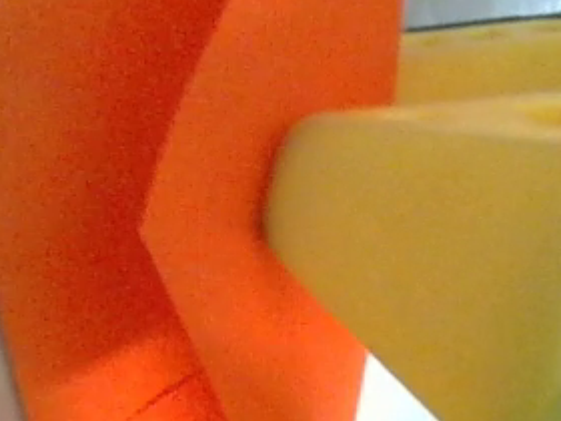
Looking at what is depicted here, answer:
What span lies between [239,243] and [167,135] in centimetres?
1.6

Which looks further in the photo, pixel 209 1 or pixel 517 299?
pixel 209 1

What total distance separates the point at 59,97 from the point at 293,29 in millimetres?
27

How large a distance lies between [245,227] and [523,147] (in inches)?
1.43

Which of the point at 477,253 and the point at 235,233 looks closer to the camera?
the point at 477,253

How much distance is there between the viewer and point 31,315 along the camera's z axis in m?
0.088

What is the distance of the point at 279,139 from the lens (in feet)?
0.303

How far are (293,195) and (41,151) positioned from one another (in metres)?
0.027

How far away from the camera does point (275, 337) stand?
0.328 ft

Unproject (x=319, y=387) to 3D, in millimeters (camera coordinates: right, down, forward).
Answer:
(5, 24, 107)

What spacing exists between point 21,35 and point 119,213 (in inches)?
0.93

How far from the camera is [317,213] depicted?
8.2 centimetres

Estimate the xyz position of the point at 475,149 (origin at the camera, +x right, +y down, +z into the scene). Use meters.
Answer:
(0.017, -0.005, 0.070)

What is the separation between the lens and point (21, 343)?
88mm

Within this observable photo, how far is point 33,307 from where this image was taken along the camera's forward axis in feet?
0.290

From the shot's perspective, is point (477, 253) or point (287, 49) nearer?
point (477, 253)

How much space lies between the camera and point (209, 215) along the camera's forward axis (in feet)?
0.298

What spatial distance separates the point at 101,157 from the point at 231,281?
21mm

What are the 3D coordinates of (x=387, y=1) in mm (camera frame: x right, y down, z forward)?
(14, -27, 102)

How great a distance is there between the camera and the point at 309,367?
0.344ft

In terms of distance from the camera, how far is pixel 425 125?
0.245ft
